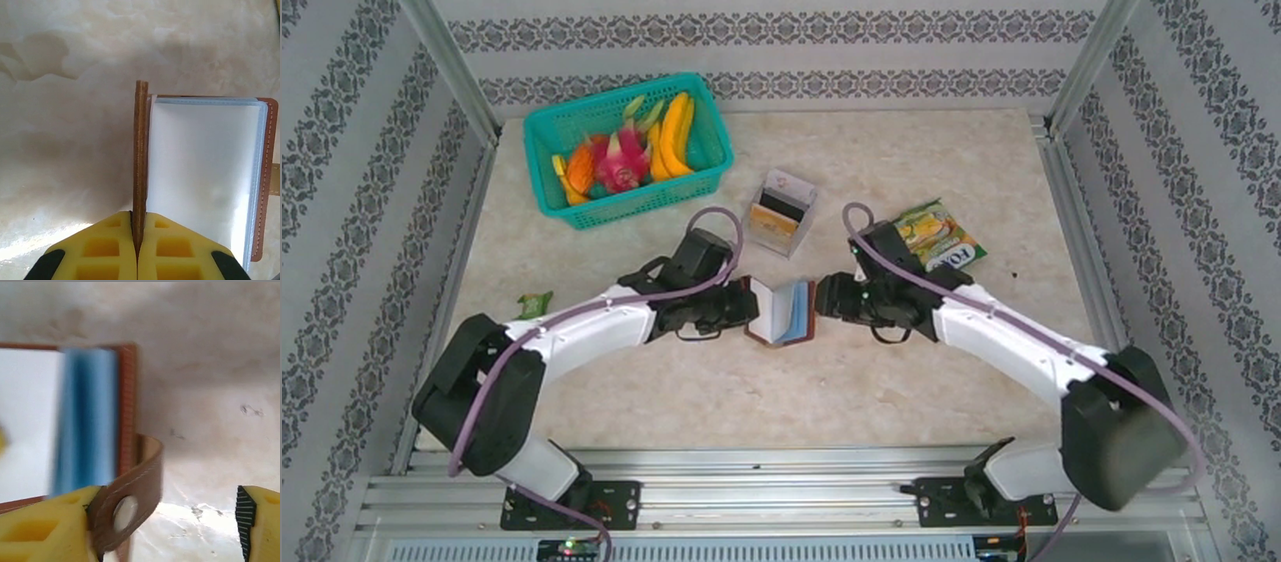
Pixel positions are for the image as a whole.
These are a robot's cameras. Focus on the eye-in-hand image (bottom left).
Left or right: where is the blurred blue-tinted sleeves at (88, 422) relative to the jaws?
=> left
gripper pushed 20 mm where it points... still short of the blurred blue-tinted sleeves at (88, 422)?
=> yes
